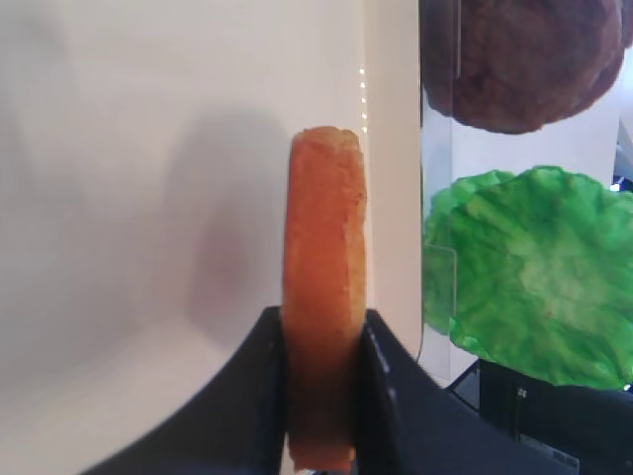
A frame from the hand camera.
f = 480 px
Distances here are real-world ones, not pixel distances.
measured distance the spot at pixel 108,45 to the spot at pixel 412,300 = 7.1 inches
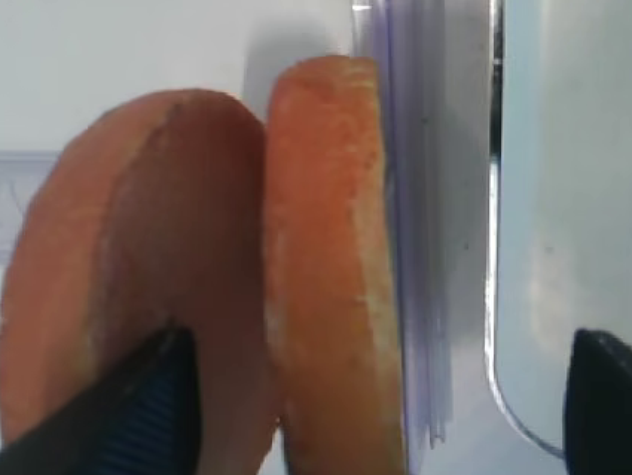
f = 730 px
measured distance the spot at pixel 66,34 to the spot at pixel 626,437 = 6.4 inches
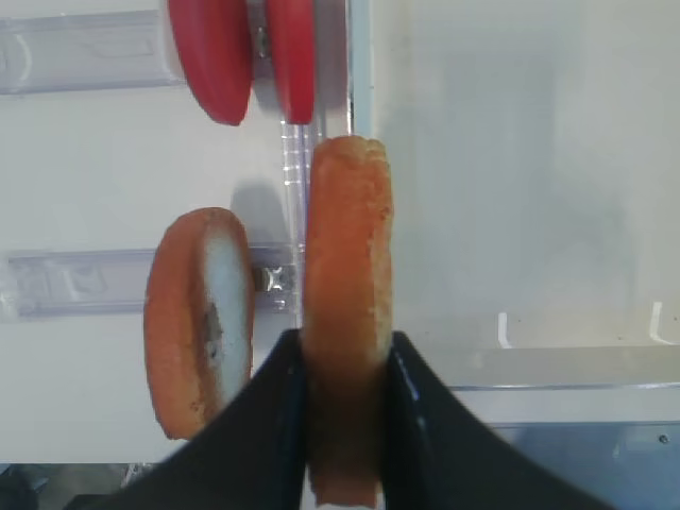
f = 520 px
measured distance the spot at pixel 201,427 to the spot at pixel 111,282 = 4.8 inches
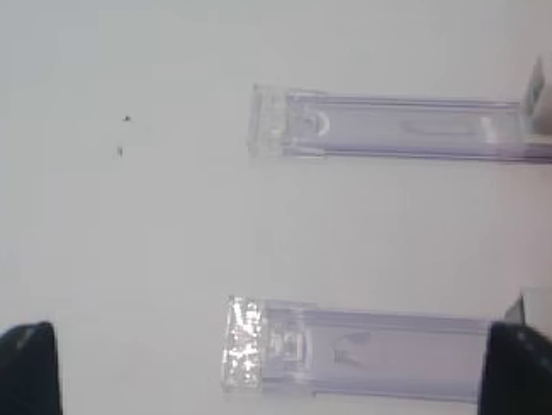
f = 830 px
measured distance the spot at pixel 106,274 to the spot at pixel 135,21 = 6.0 inches
